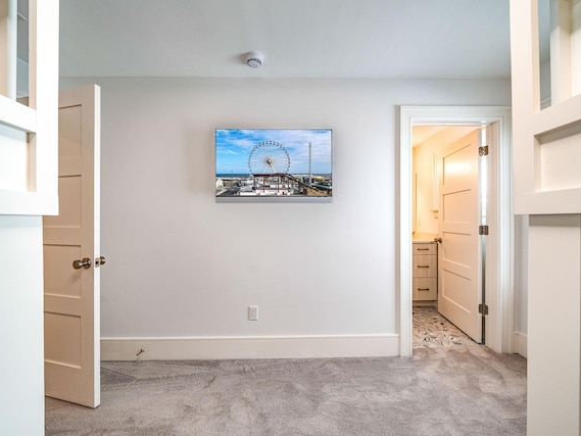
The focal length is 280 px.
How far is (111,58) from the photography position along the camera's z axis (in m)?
2.13

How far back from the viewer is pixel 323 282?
244cm

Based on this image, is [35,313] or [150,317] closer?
[35,313]

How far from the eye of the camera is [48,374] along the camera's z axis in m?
1.83

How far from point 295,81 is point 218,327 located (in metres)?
2.22

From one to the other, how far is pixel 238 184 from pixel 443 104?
1912 millimetres

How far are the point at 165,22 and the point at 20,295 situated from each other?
1786mm

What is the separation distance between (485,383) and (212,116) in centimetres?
293

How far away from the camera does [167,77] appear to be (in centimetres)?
240

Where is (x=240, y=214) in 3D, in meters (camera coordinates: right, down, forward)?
(-0.43, -0.03, 2.43)

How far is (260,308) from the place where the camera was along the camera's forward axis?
7.95 ft

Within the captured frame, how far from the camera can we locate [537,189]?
2.19 feet

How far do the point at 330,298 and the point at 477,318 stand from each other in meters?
1.46

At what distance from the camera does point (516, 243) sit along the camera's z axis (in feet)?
8.06

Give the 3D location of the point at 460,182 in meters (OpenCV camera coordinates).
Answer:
(1.78, -0.38, 2.95)

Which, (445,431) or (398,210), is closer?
(445,431)

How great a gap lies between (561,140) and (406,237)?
1883mm

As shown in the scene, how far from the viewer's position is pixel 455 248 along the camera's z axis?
3.09m

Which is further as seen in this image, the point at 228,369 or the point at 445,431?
the point at 228,369

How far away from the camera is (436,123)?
2471 millimetres

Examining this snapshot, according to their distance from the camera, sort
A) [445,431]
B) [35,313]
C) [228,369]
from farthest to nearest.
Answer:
[228,369] → [445,431] → [35,313]

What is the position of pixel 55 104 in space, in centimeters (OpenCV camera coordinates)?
(-61, -29, 72)

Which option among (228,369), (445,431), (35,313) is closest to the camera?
(35,313)
